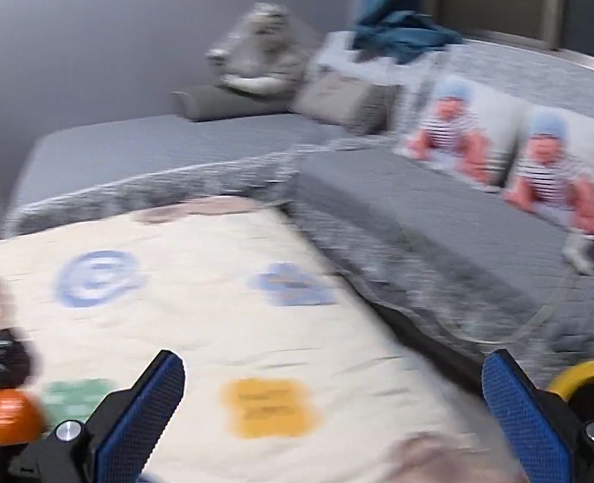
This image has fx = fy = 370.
**Work out whether the surface at 291,43 or the patterned quilt near 240,314 is the more distant one.**
The surface at 291,43

**Tell me: the surface at 252,323 or the surface at 573,182, which is nearer the camera?**
The surface at 252,323

**How far away does the surface at 546,32 sit from the point where this was shot?**
129.9 cm

**Tell me how far into the scene the surface at 424,271 sits, measured from the camera.**
85.0 cm

**Which has the larger distance to the camera, the surface at 580,445 or the surface at 44,56?**
The surface at 44,56

**Work out how far the surface at 44,56 is from the surface at 291,43.**
134.1 cm

